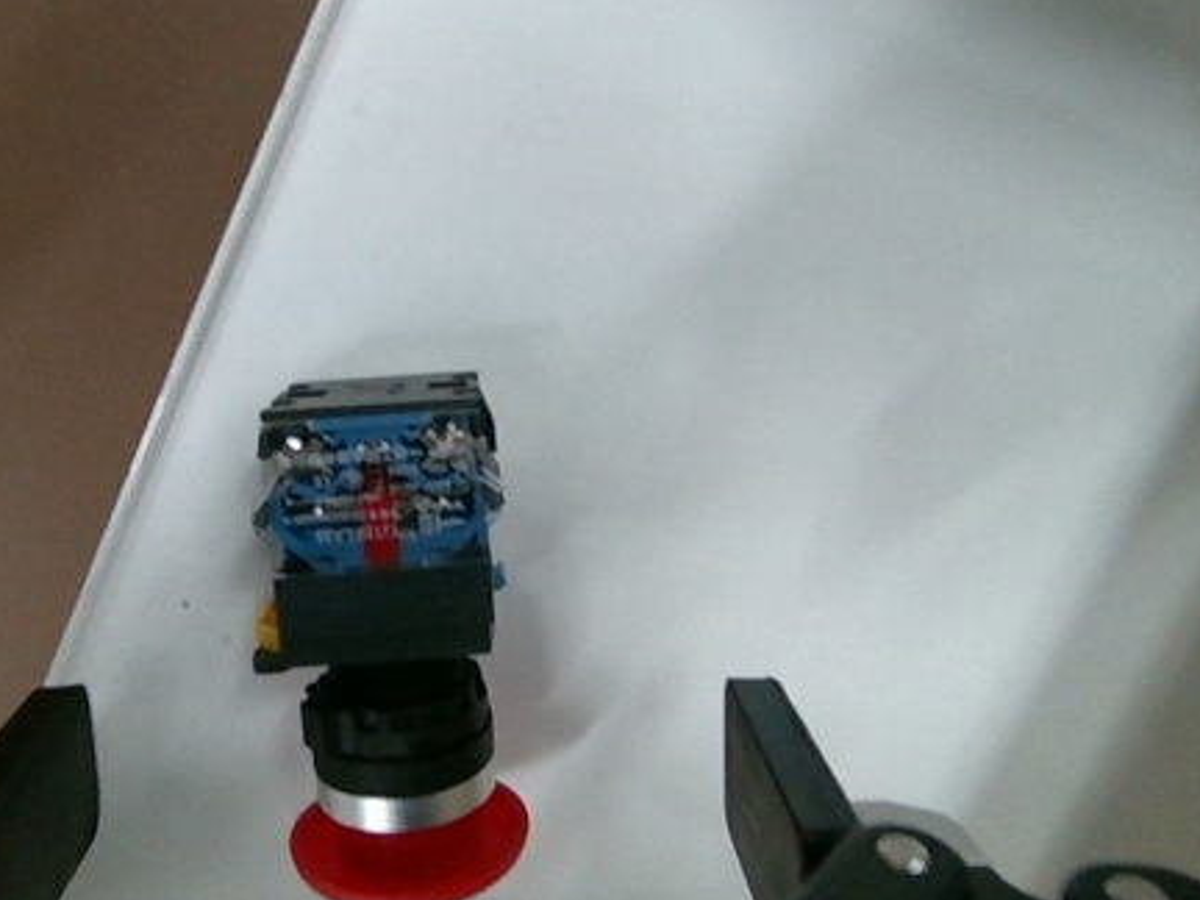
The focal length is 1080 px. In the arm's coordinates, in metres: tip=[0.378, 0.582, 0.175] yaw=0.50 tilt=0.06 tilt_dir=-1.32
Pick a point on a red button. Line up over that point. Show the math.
Red button: pixel (384, 598)
Where the gripper would land: (411, 700)
Error right in the picture ≈ -0.003 m
Error up in the picture ≈ 0.015 m
Picture right, in the arm's axes = (cos(yaw), sin(yaw)) = (cos(0.50), sin(0.50)) = (0.878, 0.479)
Picture up, in the arm's axes = (-sin(yaw), cos(yaw)) = (-0.479, 0.878)
Move = error right · picture right + error up · picture up = -0.003 · (0.878, 0.479) + 0.015 · (-0.479, 0.878) = (-0.010, 0.012) m
Goal = tip + move = (0.378, 0.582) + (-0.010, 0.012) = (0.368, 0.594) m
Length of the move = √((-0.010)² + 0.012²) = 0.016 m
Lined up before the move (within 0.02 m)? 0.016 < 0.02, so yes
